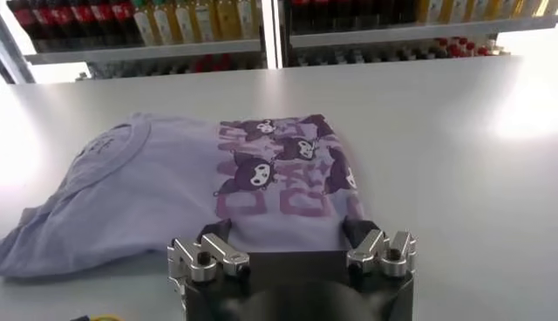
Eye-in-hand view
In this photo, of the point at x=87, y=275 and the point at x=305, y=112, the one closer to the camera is the point at x=87, y=275.
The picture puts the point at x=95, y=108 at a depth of 0.462 metres.
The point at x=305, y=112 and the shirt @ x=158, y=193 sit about 0.230 metres from each other.
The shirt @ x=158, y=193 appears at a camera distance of 0.244 metres.
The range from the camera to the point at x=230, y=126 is 0.327 metres.
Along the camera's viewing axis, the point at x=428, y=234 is 0.227 metres out.
